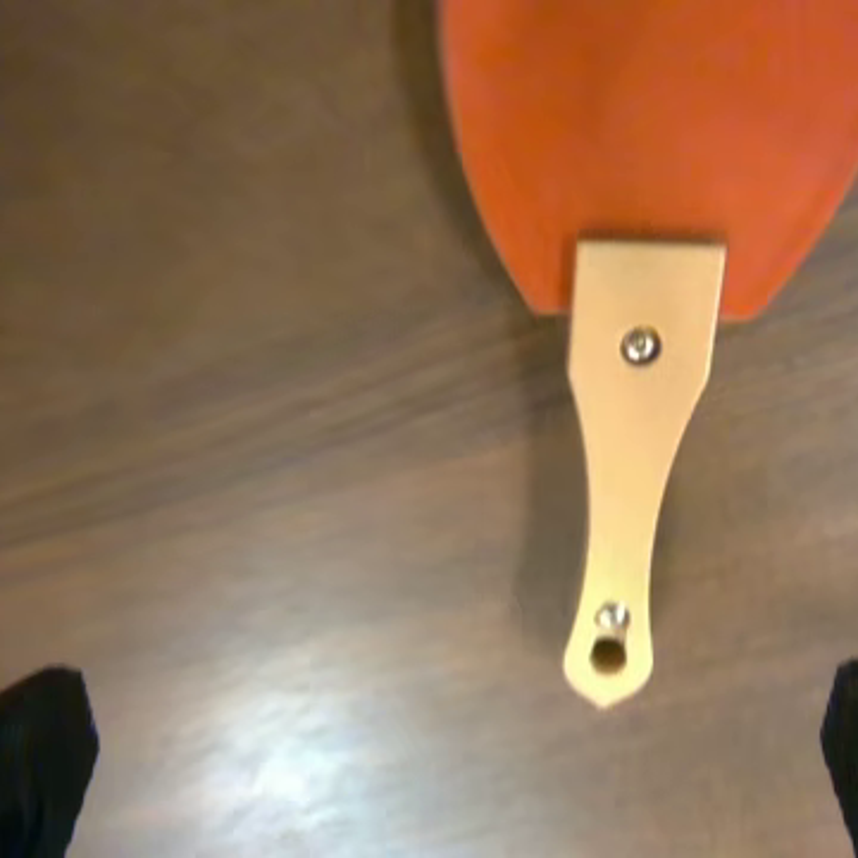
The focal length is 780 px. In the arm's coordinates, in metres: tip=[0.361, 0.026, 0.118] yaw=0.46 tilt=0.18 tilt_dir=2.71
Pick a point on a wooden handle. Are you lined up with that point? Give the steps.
Wooden handle: at (644, 282)
Spot straight below the gripper: (514, 417)
Gap right in the image ≈ 0.030 m
Gap up in the image ≈ 0.039 m
Image right, in the arm's axes = (cos(yaw), sin(yaw)) = (cos(0.46), sin(0.46)) = (0.896, 0.444)
Image up, in the arm's axes = (-sin(yaw), cos(yaw)) = (-0.444, 0.896)
Move = gap right * image right + gap up * image up = 0.030 * (0.896, 0.444) + 0.039 * (-0.444, 0.896) = (0.010, 0.048) m
Target = tip + move = (0.361, 0.026) + (0.010, 0.048) = (0.371, 0.074) m
Distance to move = sqrt(0.010^2 + 0.048^2) = 0.049 m
Lined up (within 0.02 m)? 0.049 >= 0.02, so no
